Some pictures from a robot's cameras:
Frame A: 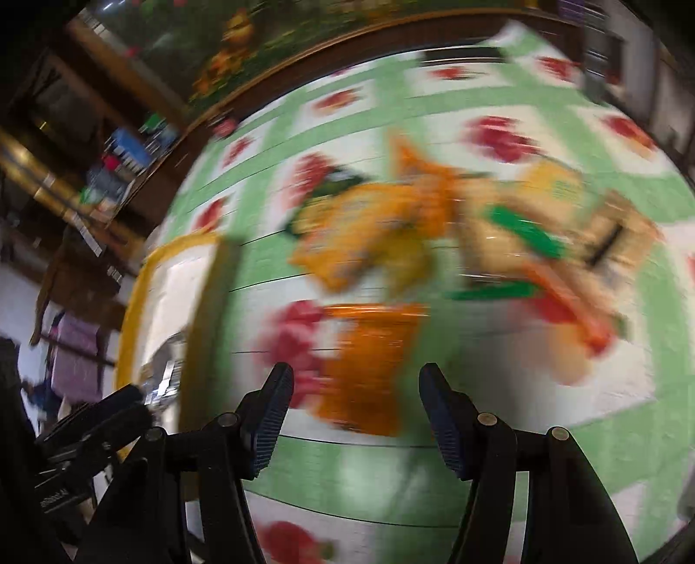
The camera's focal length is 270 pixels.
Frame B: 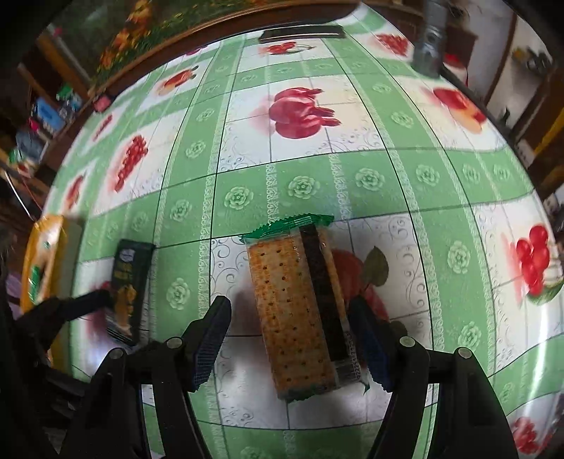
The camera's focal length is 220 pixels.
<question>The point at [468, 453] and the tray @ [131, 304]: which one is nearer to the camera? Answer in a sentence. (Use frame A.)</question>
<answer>From the camera's viewpoint, the closer of the point at [468, 453] and the tray @ [131, 304] is the point at [468, 453].</answer>
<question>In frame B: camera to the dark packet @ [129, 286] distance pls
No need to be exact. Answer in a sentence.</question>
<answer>The camera's distance to the dark packet @ [129, 286] comes out to 142 millimetres.</answer>
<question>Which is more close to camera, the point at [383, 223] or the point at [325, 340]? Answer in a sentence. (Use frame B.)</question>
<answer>The nearer to the camera, of the point at [383, 223] and the point at [325, 340], is the point at [325, 340].</answer>
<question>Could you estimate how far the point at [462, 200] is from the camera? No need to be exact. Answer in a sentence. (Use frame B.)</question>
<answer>The estimated depth of the point at [462, 200] from the camera is 128 millimetres.</answer>
